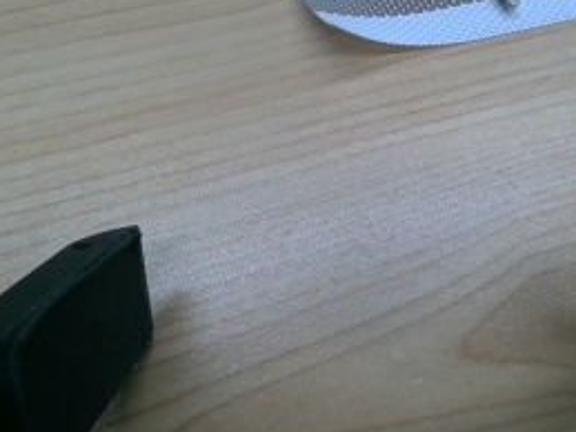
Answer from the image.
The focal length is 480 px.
If I'm looking through this camera, how far away is the surface at (399, 295)? Answer: About 102 mm.
Depth comparison between the surface at (214, 401) and the surface at (72, 10): which is farther? Answer: The surface at (72, 10).
Depth-wise, the surface at (50, 154) or the surface at (230, 7): which comes first? Answer: The surface at (50, 154).
